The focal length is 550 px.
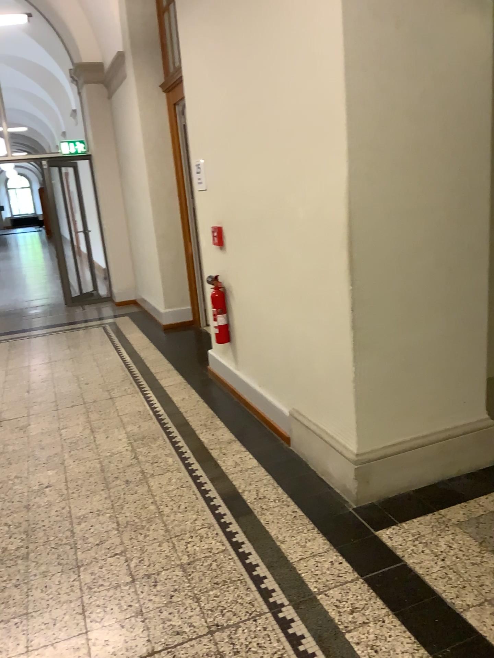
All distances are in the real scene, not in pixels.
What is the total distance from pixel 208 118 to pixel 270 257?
4.20 feet

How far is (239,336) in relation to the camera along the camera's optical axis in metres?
3.84

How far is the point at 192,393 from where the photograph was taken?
4223 millimetres

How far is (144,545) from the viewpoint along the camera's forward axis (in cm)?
242

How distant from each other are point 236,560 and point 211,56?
2996 millimetres

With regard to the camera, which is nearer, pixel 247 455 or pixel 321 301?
pixel 321 301

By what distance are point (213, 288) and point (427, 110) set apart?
2056 mm

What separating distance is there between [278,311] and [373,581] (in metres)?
1.54

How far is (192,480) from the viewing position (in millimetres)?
2928

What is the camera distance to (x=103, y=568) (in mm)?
2291

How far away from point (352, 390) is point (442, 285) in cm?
66

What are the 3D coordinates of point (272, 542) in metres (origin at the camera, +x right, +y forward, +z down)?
(0.11, 2.35, 0.93)

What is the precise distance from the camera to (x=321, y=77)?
2295 mm

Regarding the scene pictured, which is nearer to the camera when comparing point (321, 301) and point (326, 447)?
point (321, 301)

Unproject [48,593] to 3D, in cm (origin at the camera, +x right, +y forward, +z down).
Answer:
(-79, 217, 106)

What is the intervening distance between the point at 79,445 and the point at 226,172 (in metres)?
2.00

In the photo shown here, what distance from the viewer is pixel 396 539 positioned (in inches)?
90.6

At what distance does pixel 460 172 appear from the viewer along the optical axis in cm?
249

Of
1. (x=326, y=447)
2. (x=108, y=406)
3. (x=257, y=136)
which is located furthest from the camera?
(x=108, y=406)

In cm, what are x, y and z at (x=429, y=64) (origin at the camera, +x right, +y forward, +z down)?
(77, 231, -111)

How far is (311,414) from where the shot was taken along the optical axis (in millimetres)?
2918

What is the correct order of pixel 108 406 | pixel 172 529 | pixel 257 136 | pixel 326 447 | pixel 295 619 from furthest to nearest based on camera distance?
pixel 108 406
pixel 257 136
pixel 326 447
pixel 172 529
pixel 295 619

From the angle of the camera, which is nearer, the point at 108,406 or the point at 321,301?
the point at 321,301
